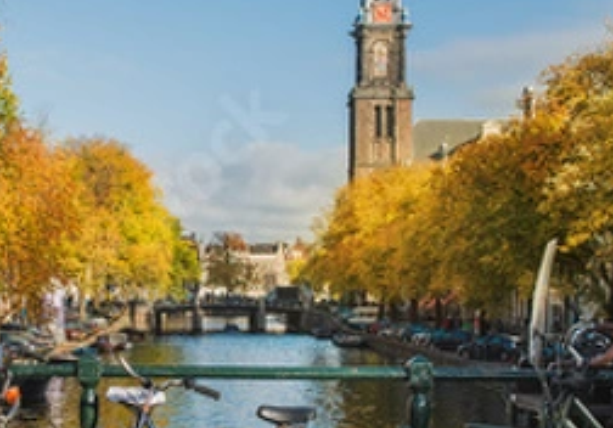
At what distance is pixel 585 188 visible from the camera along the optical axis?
37557mm

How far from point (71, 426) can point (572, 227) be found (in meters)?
15.7

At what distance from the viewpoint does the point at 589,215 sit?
1457 inches

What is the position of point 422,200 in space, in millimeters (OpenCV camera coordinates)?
(6492, -721, 72574)

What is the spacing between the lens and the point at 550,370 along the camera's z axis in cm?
626

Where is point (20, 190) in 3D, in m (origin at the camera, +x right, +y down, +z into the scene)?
(-7.51, -0.63, 32.32)

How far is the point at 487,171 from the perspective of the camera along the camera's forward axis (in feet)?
156

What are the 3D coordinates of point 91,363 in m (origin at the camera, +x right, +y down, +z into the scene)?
(-1.07, 0.75, 6.13)

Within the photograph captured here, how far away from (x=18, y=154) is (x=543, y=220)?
1935 cm

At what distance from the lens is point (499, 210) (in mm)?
45605

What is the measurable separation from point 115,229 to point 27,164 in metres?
43.5

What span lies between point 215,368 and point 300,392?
42175 mm

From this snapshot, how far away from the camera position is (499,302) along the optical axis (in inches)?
2075

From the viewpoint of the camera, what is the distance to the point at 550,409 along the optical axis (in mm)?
6288

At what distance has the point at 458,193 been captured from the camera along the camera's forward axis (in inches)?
2055

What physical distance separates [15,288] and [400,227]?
133 ft

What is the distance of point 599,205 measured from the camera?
36866mm

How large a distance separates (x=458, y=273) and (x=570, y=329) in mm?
46299
